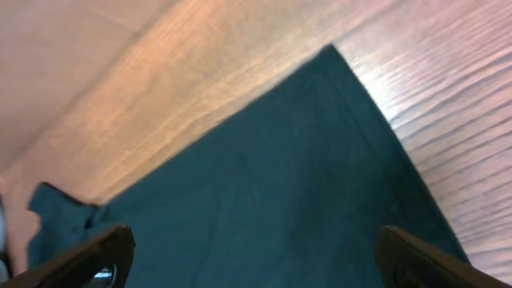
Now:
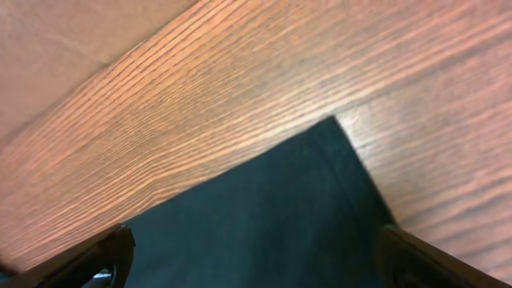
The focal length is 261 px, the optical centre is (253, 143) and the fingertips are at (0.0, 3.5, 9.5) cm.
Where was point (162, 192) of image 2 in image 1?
[201, 129]
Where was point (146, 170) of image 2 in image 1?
[186, 115]
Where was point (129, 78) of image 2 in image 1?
[162, 43]
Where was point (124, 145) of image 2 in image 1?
[164, 98]
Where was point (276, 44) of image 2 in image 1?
out of view
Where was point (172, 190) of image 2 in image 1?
[208, 126]
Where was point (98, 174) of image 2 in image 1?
[146, 124]
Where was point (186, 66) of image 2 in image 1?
[208, 24]
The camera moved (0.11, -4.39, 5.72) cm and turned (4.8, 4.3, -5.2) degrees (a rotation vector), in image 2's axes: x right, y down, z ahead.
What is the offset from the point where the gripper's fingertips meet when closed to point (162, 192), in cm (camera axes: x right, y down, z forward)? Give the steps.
Match in image 1: (201, 129)
Lens distortion: small
Corrected for the turn = (201, 129) rotated by (-4.8, -4.3, 5.2) degrees = (181, 145)
Disparity in y = 145 - 192 = -47 px
Pixels from centre = 145 - 143 = 2 px
Depth = (focal length * move down - pixels from centre * move ahead) / disparity = (261 * (-4.39) - 2 * 5.72) / (-47) = (-1145.79 - 11.44) / (-47) = -1157.23 / (-47) = 24.6 cm
Right of the camera = (x - centre x) * depth / focal length = (162 - 253) * 24.6 / 261 = -8.6 cm
Down from the camera = (y - centre y) * depth / focal length = (192 - 143) * 24.6 / 261 = 4.6 cm
Offset = (right, down, depth) - fingertips = (-8.6, 4.6, 24.6) - (0.0, 3.5, 9.5) = (-8.6, 1.1, 15.1) cm
Between the fingers? no
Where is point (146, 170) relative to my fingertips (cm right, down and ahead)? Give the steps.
Match in image 1: (186, 115)
Lens distortion: small
Corrected for the turn = (186, 115) rotated by (-4.8, -4.3, 5.2) degrees = (167, 130)
Disparity in y = 130 - 170 = -40 px
Pixels from centre = 130 - 143 = -13 px
Depth = (focal length * move down - pixels from centre * move ahead) / disparity = (261 * (-4.39) - (-13) * 5.72) / (-40) = (-1145.79 - (-74.36)) / (-40) = -1071.43 / (-40) = 26.8 cm
Right of the camera = (x - centre x) * depth / focal length = (146 - 253) * 26.8 / 261 = -11.0 cm
Down from the camera = (y - centre y) * depth / focal length = (170 - 143) * 26.8 / 261 = 2.8 cm
Offset = (right, down, depth) - fingertips = (-11.0, 2.8, 26.8) - (0.0, 3.5, 9.5) = (-11.0, -0.7, 17.3) cm
Between the fingers? no
